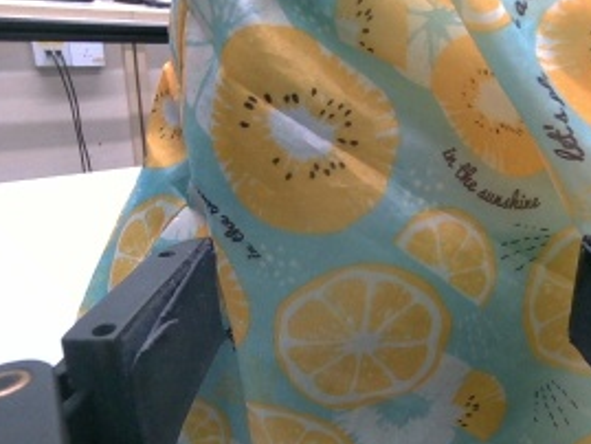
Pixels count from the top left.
I want to know how far the spot at (269, 361) is from the camera. No need to be exact.
about 106 millimeters
I'd like to know the distance between the spot at (444, 51) and the spot at (152, 95). No need to be exact.
about 1603 millimeters
Say whether the spot at (444, 51) is located less than 38 millimeters from the camera that shot this.
no
Find the distance between the spot at (451, 163) and the camera. No need to be exact.
about 93 millimeters
How far away does the spot at (262, 36) sit from the point where this was shot? No need to be exact.
about 90 millimeters
